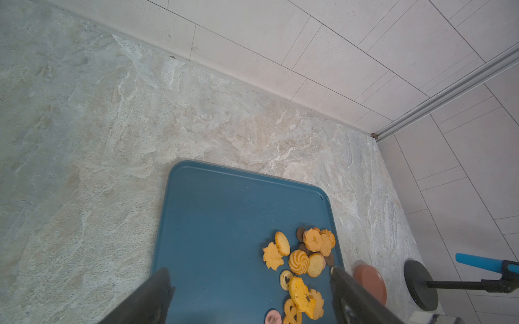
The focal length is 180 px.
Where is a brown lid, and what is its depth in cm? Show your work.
Pixel: (366, 274)
Edges: (357, 266), (386, 293)
Apparent size = √((386 - 357)² + (293 - 266)²) = 40 px
True size ≈ 8.5 cm
Distance = focal length × true size / apparent size = 180 × 8.5 / 40 = 38.2 cm
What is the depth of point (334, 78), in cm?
53.9
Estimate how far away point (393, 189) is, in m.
0.633
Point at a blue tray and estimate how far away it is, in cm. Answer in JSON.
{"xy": [226, 208], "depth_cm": 32.9}
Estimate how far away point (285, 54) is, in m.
0.472
